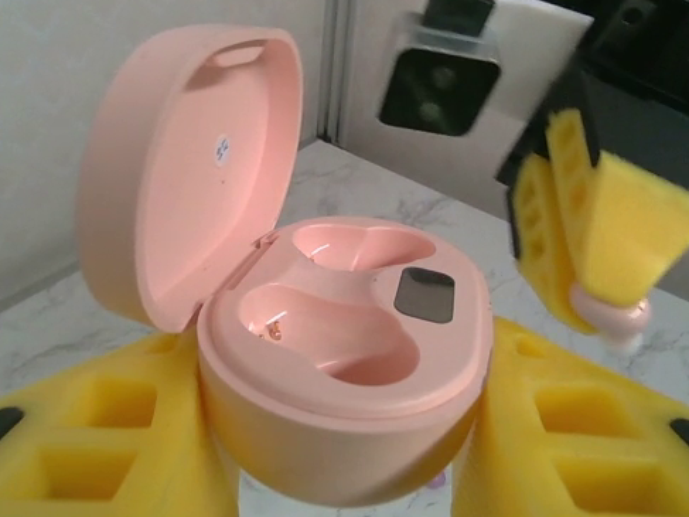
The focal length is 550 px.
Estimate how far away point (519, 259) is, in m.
0.196
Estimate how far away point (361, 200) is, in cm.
74.6
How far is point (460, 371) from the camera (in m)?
0.065
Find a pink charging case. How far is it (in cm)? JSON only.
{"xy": [344, 327], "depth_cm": 7.8}
